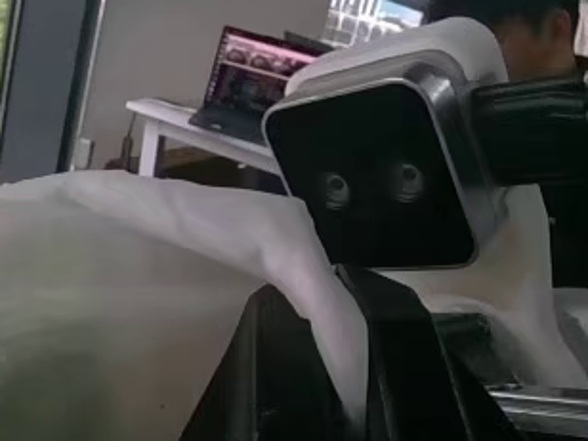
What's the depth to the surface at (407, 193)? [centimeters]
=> 13.7 centimetres
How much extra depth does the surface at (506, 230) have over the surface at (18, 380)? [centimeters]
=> 7.5 centimetres
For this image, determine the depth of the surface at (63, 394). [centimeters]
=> 7.4 centimetres
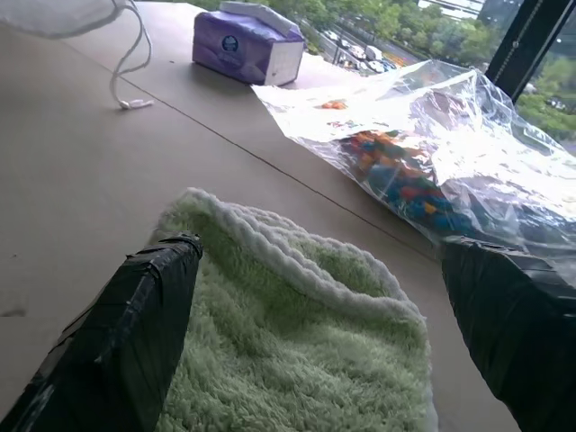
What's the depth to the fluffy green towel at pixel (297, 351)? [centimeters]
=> 13.7 centimetres
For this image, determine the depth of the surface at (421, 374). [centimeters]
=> 13.9 centimetres
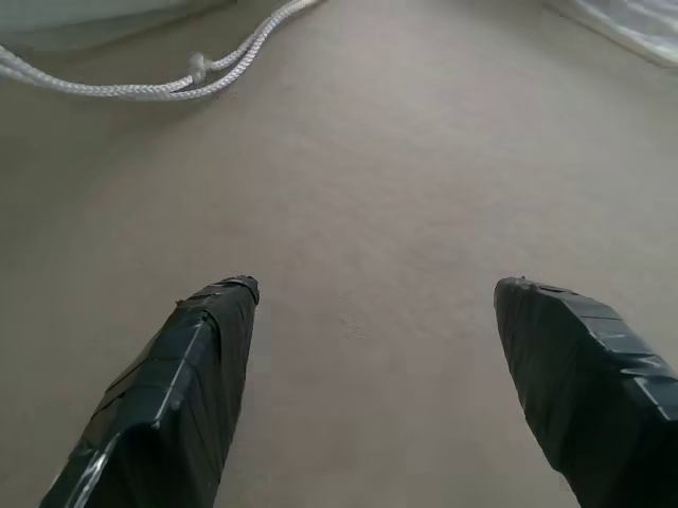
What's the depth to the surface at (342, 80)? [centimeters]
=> 22.5 centimetres
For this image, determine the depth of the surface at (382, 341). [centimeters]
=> 14.0 centimetres
